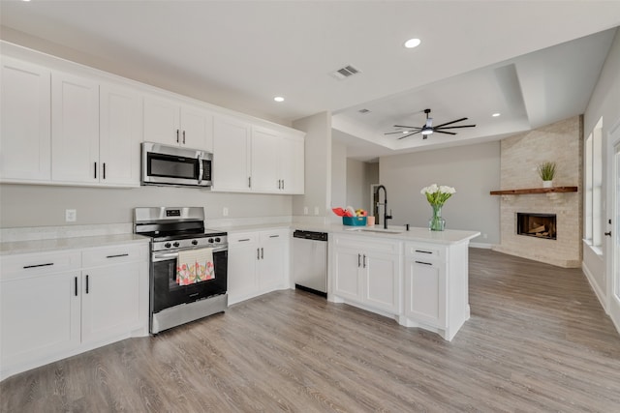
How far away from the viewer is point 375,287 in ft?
10.0

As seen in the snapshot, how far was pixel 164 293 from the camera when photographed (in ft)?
8.70

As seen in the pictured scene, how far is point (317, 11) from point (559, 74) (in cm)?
357

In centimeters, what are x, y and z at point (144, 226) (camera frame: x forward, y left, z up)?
(305, 185, -23)

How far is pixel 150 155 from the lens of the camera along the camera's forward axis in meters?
2.83

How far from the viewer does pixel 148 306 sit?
2.60 meters

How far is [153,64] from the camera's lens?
9.47 ft

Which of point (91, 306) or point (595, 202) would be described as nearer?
point (91, 306)

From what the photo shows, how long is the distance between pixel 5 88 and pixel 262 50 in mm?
2054

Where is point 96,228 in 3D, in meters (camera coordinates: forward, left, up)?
(2.75, 2.16, -0.22)

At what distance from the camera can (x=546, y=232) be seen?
6133 mm

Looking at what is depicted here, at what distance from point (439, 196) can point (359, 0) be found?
2.19 metres

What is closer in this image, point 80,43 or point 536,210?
point 80,43

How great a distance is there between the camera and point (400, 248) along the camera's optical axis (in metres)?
2.83

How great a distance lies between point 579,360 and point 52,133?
15.5 feet

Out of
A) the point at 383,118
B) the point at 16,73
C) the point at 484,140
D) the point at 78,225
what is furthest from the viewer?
the point at 484,140

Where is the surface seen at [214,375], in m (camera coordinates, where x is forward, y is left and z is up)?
(2.03, 0.71, -1.26)

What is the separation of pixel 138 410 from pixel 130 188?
2.12m

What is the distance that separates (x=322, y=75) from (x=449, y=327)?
2924 millimetres

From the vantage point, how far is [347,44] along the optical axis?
8.22 feet

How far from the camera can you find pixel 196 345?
8.01ft

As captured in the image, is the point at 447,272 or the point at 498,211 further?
the point at 498,211

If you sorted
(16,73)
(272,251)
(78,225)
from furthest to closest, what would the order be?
(272,251) → (78,225) → (16,73)
